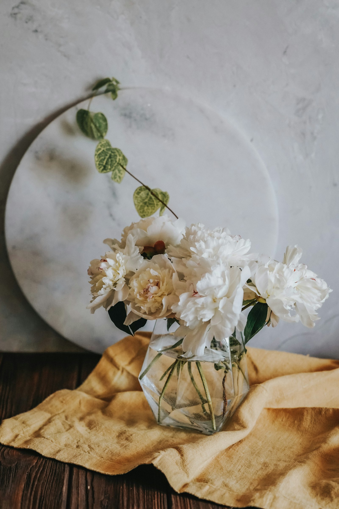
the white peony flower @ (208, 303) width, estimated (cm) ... 11
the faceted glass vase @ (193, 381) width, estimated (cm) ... 14
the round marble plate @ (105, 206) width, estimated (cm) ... 39
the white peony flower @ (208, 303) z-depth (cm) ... 57
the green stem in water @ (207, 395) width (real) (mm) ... 5
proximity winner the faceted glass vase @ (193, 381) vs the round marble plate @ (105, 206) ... faceted glass vase
